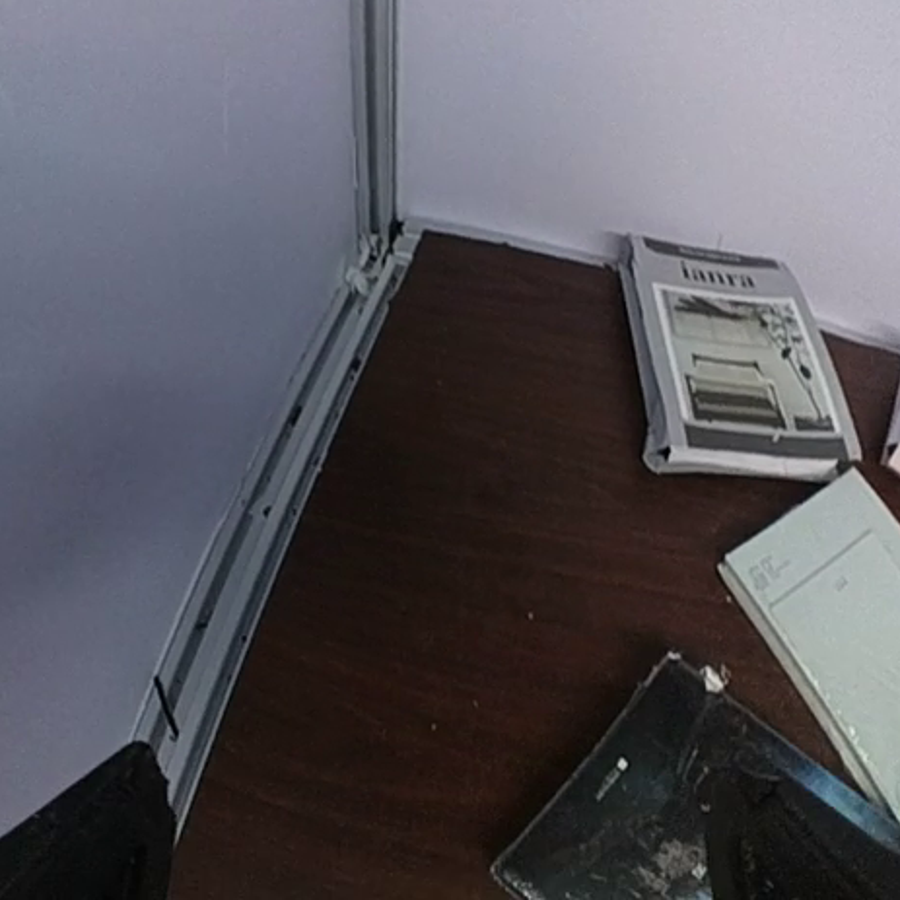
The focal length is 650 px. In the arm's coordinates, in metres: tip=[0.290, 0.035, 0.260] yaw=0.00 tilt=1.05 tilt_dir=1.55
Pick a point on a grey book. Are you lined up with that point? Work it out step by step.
Grey book: pixel (741, 389)
Where the gripper would land if it went straight down: (421, 844)
Offset right in the image ~ 0.227 m
Offset up in the image ~ 0.286 m
Image right, in the arm's axes = (cos(yaw), sin(yaw)) = (cos(0.00), sin(0.00)) = (1.000, 0.000)
Image up, in the arm's axes = (-sin(yaw), cos(yaw)) = (0.000, 1.000)
Move = offset right * image right + offset up * image up = 0.227 * (1.000, 0.000) + 0.286 * (0.000, 1.000) = (0.227, 0.286) m
Goal = tip + move = (0.290, 0.035) + (0.227, 0.286) = (0.517, 0.321) m
Length of the move = sqrt(0.227**2 + 0.286**2) = 0.365 m
Lined up (within 0.02 m)? 0.365 >= 0.02, so no
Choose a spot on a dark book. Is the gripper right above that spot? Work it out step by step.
Dark book: pixel (621, 832)
Where the gripper would land if it went straight down: (421, 844)
Offset right in the image ~ 0.099 m
Offset up in the image ~ 0.001 m
Image right, in the arm's axes = (cos(yaw), sin(yaw)) = (cos(0.00), sin(0.00)) = (1.000, 0.000)
Image up, in the arm's axes = (-sin(yaw), cos(yaw)) = (0.000, 1.000)
Move = offset right * image right + offset up * image up = 0.099 * (1.000, 0.000) + 0.001 * (0.000, 1.000) = (0.099, 0.001) m
Goal = tip + move = (0.290, 0.035) + (0.099, 0.001) = (0.389, 0.036) m
Length of the move = sqrt(0.099**2 + 0.001**2) = 0.099 m
Lined up (within 0.02 m)? 0.099 >= 0.02, so no
